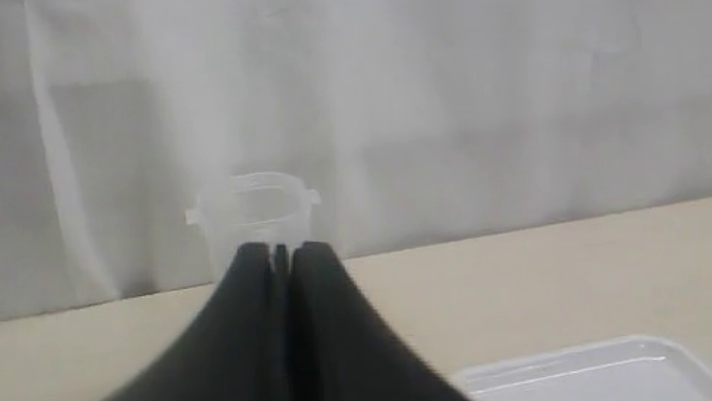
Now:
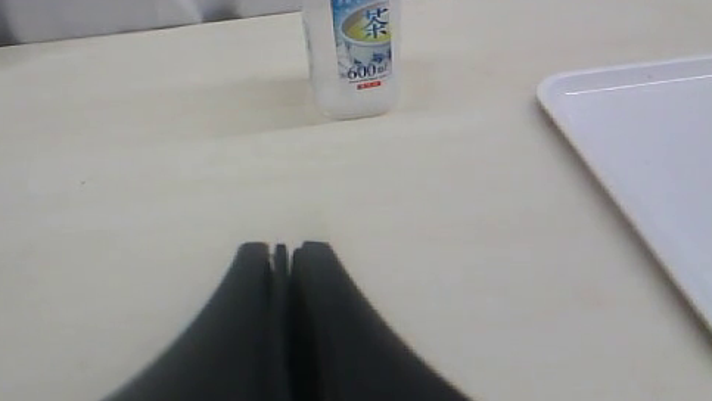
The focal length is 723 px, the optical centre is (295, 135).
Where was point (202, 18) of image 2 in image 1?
[121, 294]
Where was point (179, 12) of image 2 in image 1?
[97, 291]
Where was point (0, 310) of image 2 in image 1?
out of view
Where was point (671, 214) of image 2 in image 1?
out of view
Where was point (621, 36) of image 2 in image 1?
[516, 313]
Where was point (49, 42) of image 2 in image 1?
out of view
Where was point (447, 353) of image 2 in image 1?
out of view
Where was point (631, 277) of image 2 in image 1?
out of view
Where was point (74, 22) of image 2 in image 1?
out of view
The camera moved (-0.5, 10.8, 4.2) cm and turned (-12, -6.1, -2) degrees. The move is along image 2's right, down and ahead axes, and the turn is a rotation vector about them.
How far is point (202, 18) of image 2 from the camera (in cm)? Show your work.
Match in image 1: (121, 294)
Lens distortion: small
Without the rotation = (121, 294) rotated by (12, 6.1, 2) degrees = (201, 134)
Disparity in y = 134 - 18 = 116 px
Pixels from centre = 134 - 135 = -1 px
Depth = (focal length * move down - pixels from centre * move ahead) / disparity = (723 * 10.8 - (-1) * 4.2) / 116 = (7808.4 - (-4.2)) / 116 = 7812.6 / 116 = 67.4 cm
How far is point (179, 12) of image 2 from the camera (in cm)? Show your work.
Match in image 1: (97, 291)
Lens distortion: small
Without the rotation = (97, 291) rotated by (12, 6.1, 2) degrees = (179, 130)
Disparity in y = 130 - 12 = 118 px
Pixels from centre = 130 - 135 = -5 px
Depth = (focal length * move down - pixels from centre * move ahead) / disparity = (723 * 10.8 - (-5) * 4.2) / 118 = (7808.4 - (-21)) / 118 = 7829.4 / 118 = 66.4 cm
